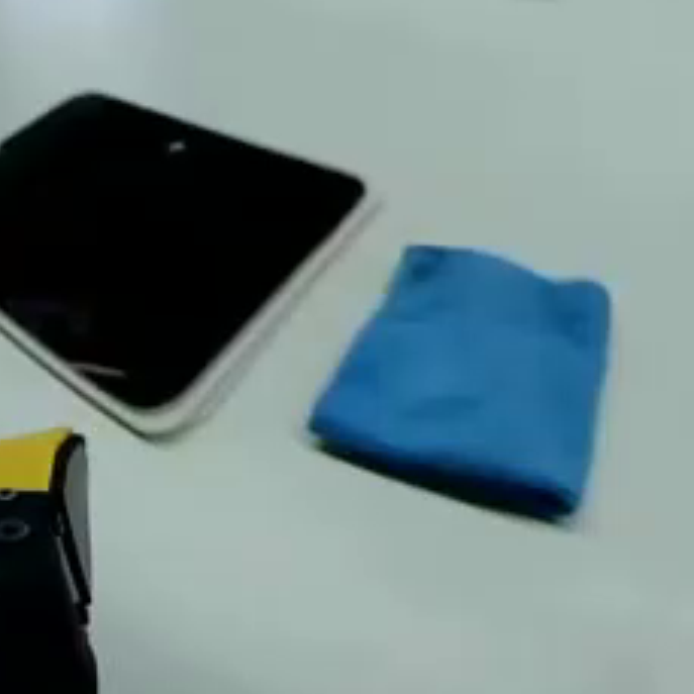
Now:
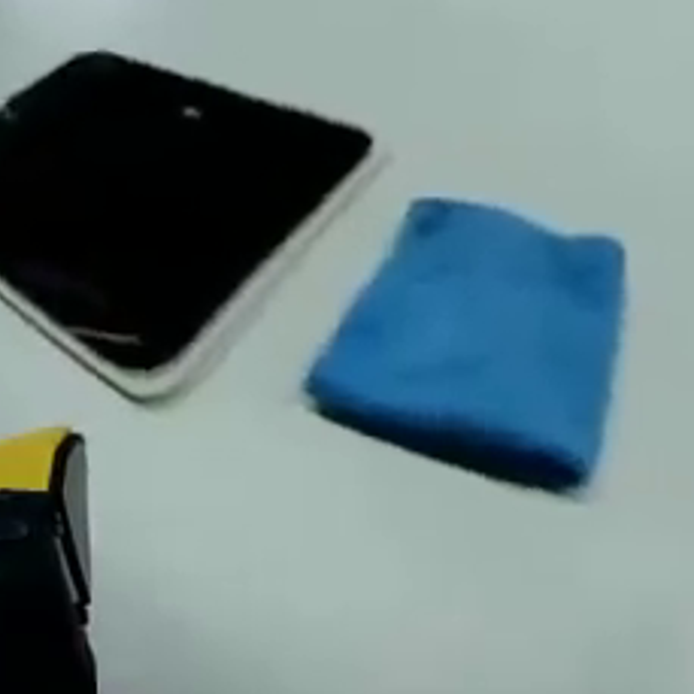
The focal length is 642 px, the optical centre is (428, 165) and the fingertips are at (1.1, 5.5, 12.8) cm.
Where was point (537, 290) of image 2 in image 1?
[528, 332]
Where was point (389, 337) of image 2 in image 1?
[387, 378]
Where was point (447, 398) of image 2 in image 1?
[443, 435]
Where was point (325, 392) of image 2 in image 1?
[328, 430]
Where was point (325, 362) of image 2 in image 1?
[327, 401]
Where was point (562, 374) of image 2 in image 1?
[553, 411]
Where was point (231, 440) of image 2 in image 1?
[233, 475]
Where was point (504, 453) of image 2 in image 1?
[498, 486]
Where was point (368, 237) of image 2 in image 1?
[364, 281]
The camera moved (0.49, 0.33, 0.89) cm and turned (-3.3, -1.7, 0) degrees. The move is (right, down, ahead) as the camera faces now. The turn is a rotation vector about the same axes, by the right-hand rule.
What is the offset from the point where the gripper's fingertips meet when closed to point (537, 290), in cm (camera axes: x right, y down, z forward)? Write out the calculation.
In image 1: (528, 332)
Lens distortion: small
Corrected for the turn = (528, 332) rotated by (3.3, 1.7, 0) degrees = (546, 294)
Parallax in x = 546 - 537 = 9 px, too small to triangulate
Depth ≈ 21.6 cm
Right of the camera ≈ 3.8 cm
Down from the camera ≈ 4.3 cm
From the fingertips = (right, down, depth) - fingertips = (3.8, 4.3, 21.6) - (1.1, 5.5, 12.8) = (2.7, -1.2, 8.8) cm
Between the fingers? no
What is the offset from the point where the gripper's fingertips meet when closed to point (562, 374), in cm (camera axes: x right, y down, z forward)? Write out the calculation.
In image 1: (553, 411)
Lens distortion: too large to triangulate
Depth ≈ 18.7 cm
Right of the camera ≈ 4.1 cm
Down from the camera ≈ 6.4 cm
From the fingertips = (right, down, depth) - fingertips = (4.1, 6.4, 18.7) - (1.1, 5.5, 12.8) = (3.0, 0.9, 5.9) cm
Between the fingers? no
